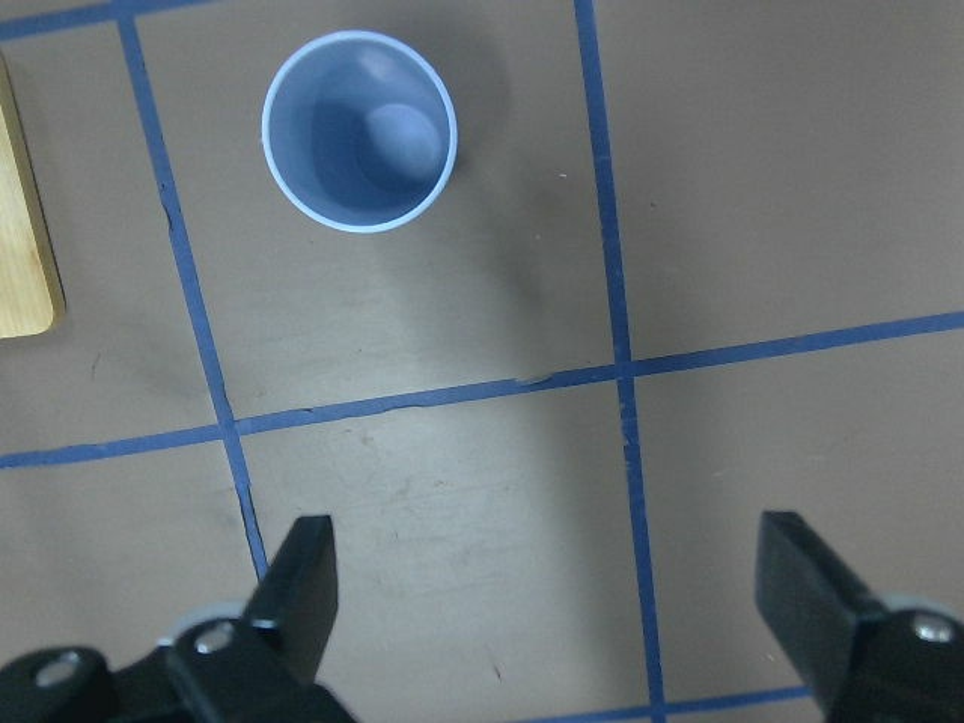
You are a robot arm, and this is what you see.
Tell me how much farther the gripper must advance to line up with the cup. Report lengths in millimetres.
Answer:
249 mm
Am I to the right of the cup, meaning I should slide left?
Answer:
yes
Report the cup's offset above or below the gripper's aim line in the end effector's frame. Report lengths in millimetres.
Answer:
111 mm up
